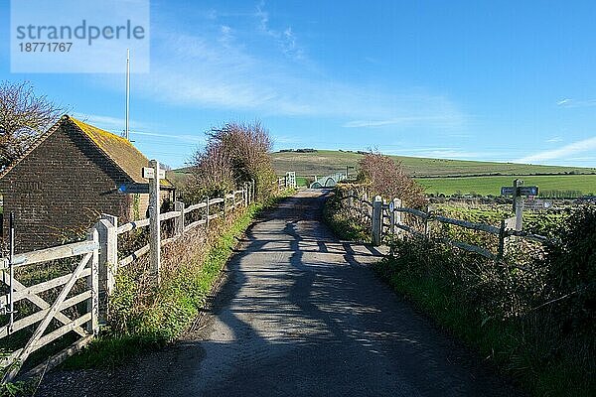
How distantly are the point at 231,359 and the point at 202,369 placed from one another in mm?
412

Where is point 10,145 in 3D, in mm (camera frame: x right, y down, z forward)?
(-14197, -2624, 25922)

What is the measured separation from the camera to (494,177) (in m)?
62.2

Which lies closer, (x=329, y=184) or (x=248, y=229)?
(x=248, y=229)

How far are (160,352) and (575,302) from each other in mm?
4598

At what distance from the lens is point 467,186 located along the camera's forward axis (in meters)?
50.9

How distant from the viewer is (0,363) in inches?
174

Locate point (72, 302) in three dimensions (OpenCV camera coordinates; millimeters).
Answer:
(-2525, 1160, 5867)

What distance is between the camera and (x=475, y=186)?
51000 mm

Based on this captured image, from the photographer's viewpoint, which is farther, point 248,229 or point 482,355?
point 248,229

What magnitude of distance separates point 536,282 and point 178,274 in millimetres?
5650

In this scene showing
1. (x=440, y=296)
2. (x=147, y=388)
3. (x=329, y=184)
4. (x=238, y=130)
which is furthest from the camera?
(x=329, y=184)

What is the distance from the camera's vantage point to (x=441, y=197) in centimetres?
3194

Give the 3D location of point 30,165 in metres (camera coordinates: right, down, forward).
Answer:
(-10.37, -1.29, 20.34)

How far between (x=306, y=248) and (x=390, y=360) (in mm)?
9170

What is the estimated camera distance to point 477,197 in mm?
32938

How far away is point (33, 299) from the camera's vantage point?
518cm

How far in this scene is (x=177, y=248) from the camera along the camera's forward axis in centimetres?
1005

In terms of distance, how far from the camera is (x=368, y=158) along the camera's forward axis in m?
27.8

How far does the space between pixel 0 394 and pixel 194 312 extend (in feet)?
12.6

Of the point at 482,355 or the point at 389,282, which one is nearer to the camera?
the point at 482,355

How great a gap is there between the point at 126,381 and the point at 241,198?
2090cm

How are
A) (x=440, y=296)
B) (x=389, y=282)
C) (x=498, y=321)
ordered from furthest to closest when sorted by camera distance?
(x=389, y=282)
(x=440, y=296)
(x=498, y=321)
